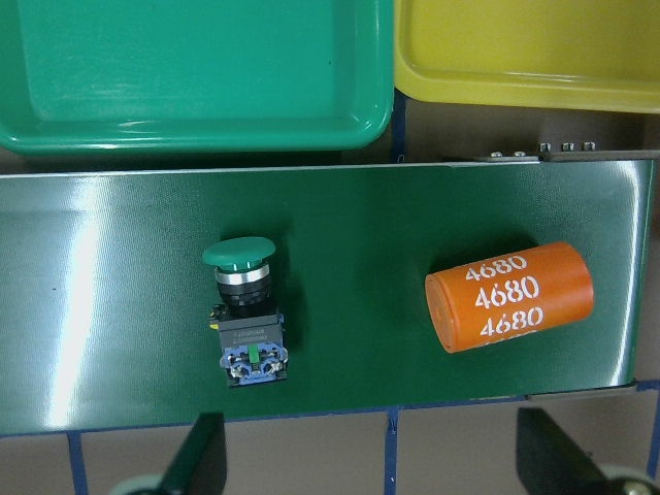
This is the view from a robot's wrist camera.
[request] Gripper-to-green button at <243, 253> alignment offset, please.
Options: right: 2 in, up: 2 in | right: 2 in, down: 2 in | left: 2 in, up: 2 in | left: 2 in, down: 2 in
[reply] left: 2 in, up: 2 in
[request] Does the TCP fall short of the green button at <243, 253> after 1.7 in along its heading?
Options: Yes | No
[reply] Yes
